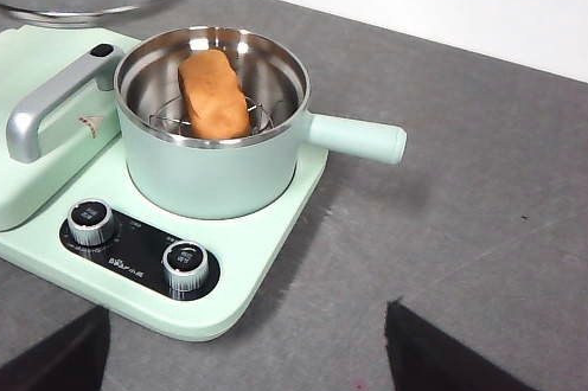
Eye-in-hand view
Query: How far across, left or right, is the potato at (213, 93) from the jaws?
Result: 25 mm left
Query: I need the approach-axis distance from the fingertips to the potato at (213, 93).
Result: 319 mm
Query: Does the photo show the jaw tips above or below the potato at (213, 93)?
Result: below
